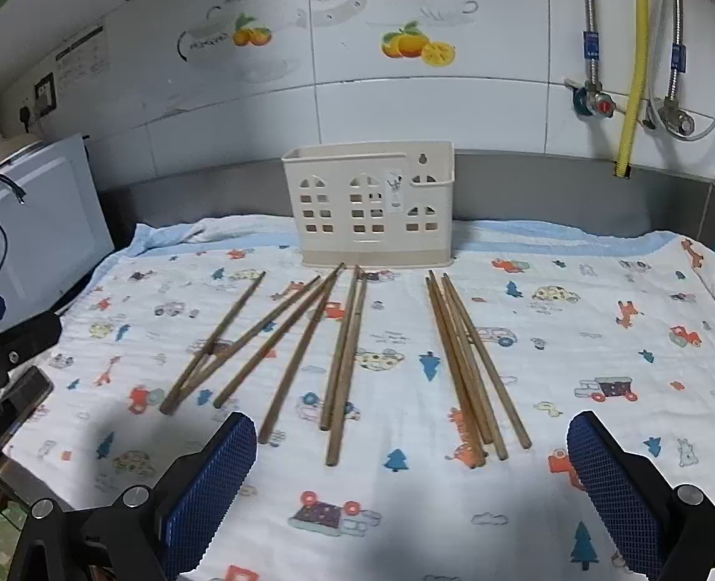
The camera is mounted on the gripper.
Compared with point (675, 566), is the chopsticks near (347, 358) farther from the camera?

Yes

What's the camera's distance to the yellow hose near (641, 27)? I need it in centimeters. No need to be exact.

About 31 centimeters

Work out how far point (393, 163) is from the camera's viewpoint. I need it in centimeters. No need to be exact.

About 40 centimeters

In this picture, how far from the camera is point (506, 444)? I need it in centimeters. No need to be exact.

About 25 centimeters

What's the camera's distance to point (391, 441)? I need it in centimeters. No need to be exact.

About 26 centimeters

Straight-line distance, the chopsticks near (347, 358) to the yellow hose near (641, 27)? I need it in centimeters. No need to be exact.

About 56 centimeters

